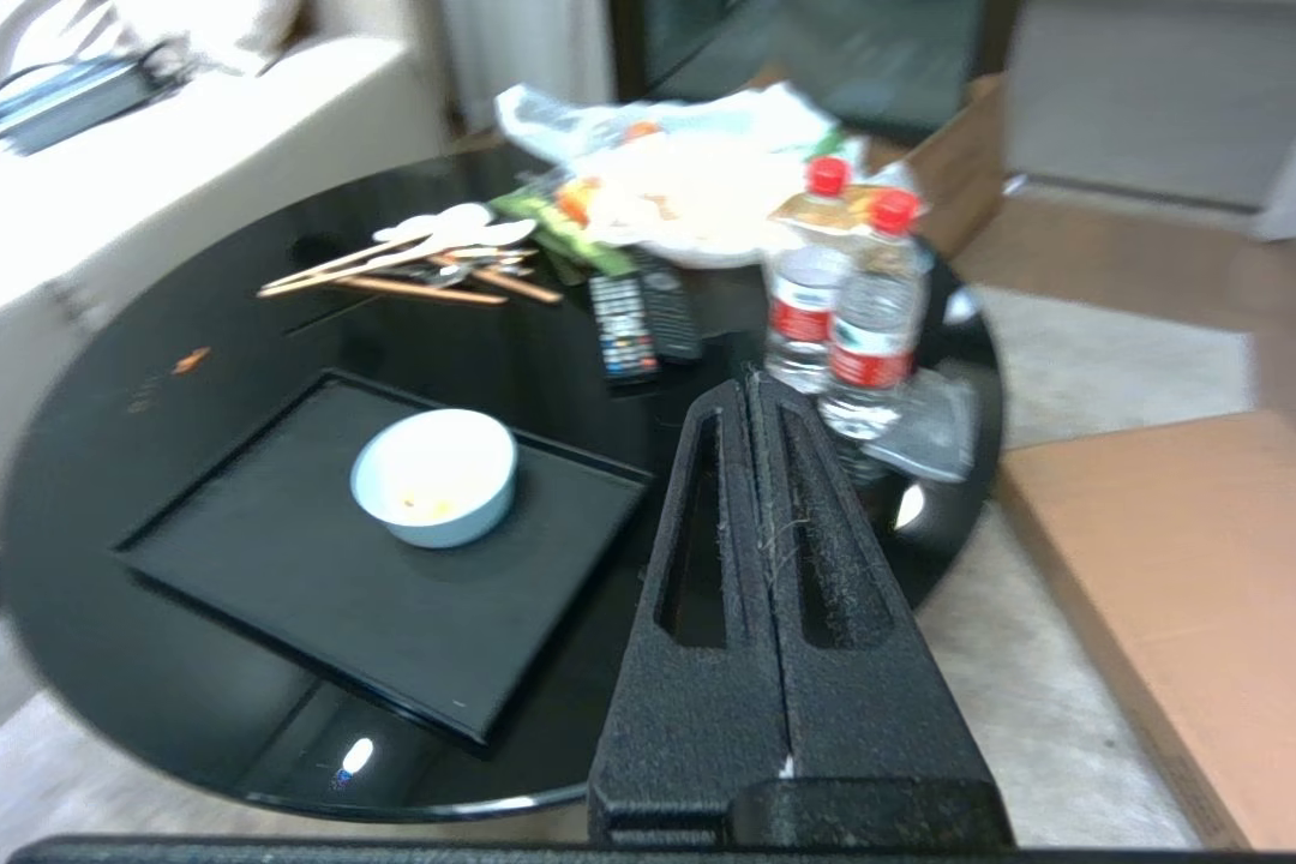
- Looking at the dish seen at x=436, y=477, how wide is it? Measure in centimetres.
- 13.3 centimetres
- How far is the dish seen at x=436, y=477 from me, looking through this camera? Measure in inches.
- 25.0 inches
